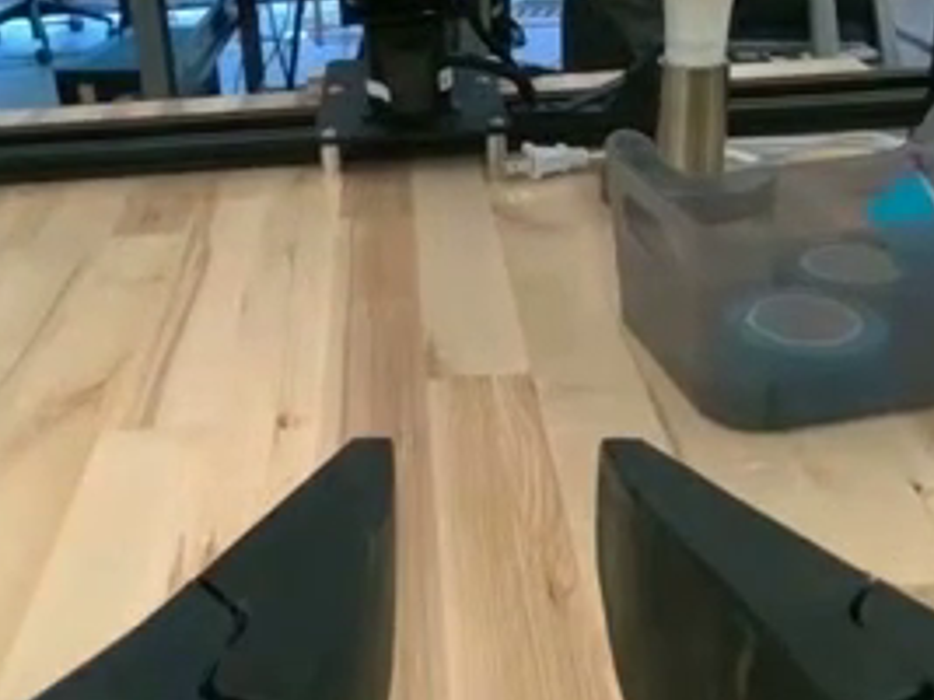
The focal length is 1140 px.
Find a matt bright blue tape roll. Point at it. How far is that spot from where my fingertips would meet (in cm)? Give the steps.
Where the fingertips would meet: at (504, 485), depth ≈ 11.0 cm
Matt bright blue tape roll: at (799, 344), depth ≈ 41.2 cm
Ahead = object depth - fingertip depth = 41.2 - 11.0 = 30.2 cm
Right of the fingertips ≈ 13.5 cm
Down from the fingertips ≈ 0.2 cm
Straight-line distance = sqrt(ahead^2 + right^2 + down^2) = sqrt(30.2^2 + 13.5^2 + 0.2^2) = 33.1 cm
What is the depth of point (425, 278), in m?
0.572
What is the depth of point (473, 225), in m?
0.633
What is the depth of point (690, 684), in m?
0.081
